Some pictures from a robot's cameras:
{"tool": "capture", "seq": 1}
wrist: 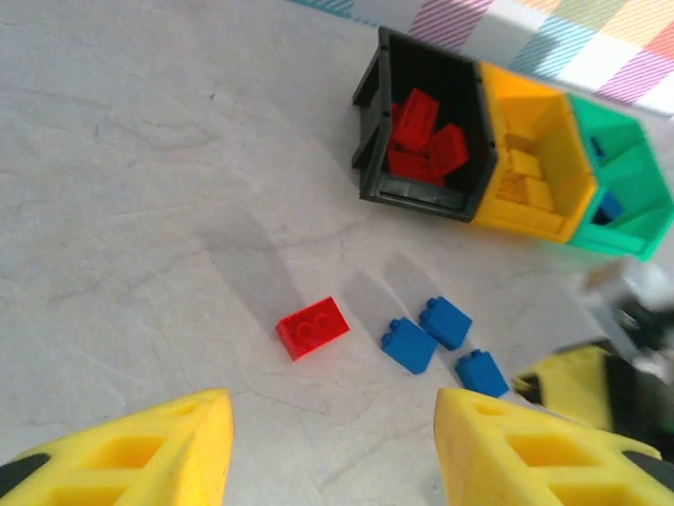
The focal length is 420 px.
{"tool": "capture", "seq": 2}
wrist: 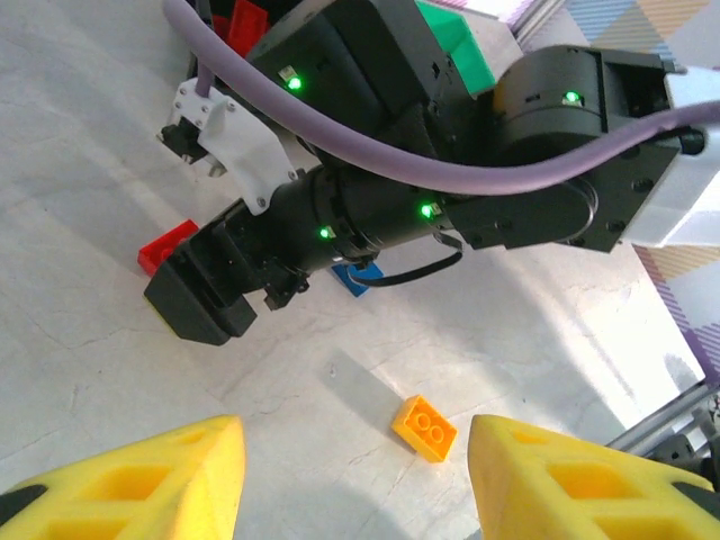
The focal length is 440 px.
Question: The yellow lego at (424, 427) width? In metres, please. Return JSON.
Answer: {"result_m": 0.038}

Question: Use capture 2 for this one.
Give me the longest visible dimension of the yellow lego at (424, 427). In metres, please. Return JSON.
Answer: {"result_m": 0.054}

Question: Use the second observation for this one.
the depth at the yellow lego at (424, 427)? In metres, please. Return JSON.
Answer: {"result_m": 0.369}

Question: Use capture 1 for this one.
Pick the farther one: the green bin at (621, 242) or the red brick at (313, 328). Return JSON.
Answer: {"result": "green bin"}

